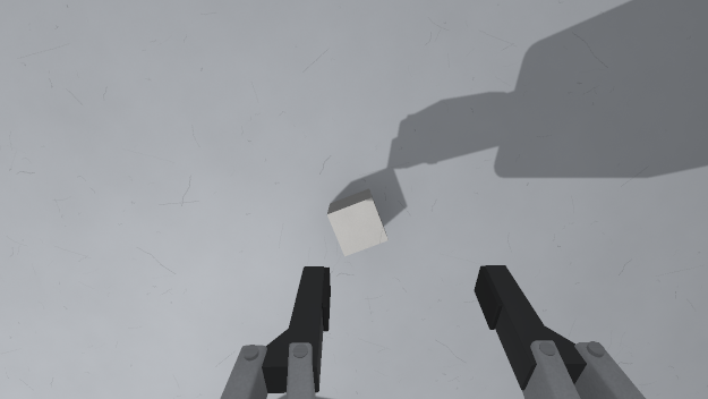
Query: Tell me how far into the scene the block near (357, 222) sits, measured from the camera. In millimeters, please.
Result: Estimated at 197 millimeters.
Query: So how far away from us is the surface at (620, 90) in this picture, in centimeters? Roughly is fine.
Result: Estimated at 21 centimeters.
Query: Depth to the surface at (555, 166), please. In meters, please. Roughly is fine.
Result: About 0.22 meters.
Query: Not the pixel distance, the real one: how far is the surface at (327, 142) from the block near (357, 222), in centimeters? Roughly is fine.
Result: Just about 5 centimeters.
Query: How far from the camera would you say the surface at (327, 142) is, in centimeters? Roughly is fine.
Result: It's 21 centimeters away.
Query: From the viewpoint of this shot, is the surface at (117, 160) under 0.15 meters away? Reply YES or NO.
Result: NO.
